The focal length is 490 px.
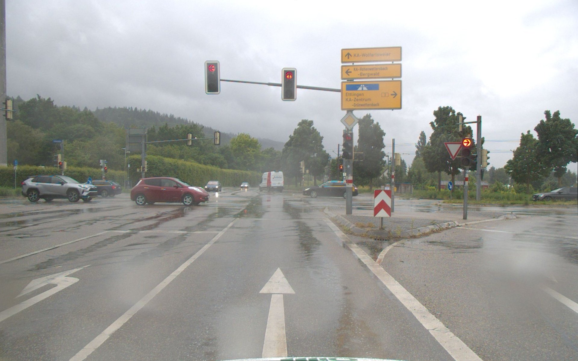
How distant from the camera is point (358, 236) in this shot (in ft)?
46.0

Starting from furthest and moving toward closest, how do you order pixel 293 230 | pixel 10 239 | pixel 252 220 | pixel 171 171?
pixel 171 171 → pixel 252 220 → pixel 293 230 → pixel 10 239

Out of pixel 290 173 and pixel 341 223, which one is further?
pixel 290 173

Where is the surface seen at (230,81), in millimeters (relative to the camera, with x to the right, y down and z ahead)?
(-2802, -4040, 21432)

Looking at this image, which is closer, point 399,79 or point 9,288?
point 9,288

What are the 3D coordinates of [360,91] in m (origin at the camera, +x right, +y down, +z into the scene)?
(2.92, -3.54, 21.10)

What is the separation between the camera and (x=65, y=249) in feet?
33.1

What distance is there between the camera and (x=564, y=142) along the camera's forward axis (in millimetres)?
49364

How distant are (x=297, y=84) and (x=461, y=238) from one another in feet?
33.9

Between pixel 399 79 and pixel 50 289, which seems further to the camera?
pixel 399 79

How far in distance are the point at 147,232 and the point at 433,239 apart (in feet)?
26.1

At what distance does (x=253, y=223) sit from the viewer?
54.1 ft

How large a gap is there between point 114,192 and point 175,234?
32.1 meters

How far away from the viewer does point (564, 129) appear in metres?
49.7

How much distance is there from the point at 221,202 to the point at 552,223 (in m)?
18.7

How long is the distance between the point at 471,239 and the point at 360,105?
9056 millimetres

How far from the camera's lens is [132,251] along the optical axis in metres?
10.1

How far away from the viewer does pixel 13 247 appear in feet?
33.8

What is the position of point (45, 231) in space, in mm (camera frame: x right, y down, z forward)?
(-6970, 1435, 13642)

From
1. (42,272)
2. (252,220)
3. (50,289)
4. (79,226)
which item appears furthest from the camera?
(252,220)

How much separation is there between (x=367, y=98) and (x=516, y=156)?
53.4 metres

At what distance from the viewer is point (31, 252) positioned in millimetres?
9765

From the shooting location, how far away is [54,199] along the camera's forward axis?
31.1 meters
